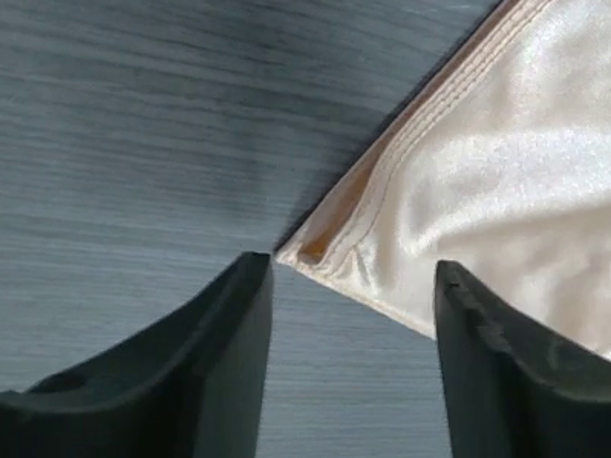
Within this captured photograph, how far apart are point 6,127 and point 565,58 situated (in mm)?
134

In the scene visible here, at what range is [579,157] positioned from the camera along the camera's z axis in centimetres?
16.9

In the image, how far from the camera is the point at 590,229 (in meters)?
0.190

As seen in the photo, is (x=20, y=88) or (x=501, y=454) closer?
(x=501, y=454)

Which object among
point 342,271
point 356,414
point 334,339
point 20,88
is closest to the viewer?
point 20,88

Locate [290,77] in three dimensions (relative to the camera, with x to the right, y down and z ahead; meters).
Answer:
(-0.003, -0.035, 0.139)

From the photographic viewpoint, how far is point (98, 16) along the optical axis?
0.124 metres

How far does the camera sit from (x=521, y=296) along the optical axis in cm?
20.6

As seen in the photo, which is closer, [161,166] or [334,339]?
[161,166]

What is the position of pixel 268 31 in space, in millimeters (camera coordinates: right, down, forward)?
(-8, -44, 131)

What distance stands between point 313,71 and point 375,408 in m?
0.144

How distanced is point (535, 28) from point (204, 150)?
0.086 meters

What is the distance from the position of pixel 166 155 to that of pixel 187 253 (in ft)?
0.105

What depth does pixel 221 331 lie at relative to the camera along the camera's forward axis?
99mm

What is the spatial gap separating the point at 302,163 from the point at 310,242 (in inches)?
0.99

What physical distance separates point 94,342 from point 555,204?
0.145 m

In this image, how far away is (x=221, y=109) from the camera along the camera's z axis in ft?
0.466

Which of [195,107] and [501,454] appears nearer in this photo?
[501,454]

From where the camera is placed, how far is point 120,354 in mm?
89

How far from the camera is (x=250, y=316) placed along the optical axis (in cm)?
11.7

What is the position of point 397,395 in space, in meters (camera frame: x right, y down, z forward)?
(0.035, 0.064, 0.231)

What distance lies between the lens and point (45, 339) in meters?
0.180

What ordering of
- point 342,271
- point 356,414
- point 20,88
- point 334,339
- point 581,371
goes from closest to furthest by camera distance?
1. point 581,371
2. point 20,88
3. point 342,271
4. point 334,339
5. point 356,414
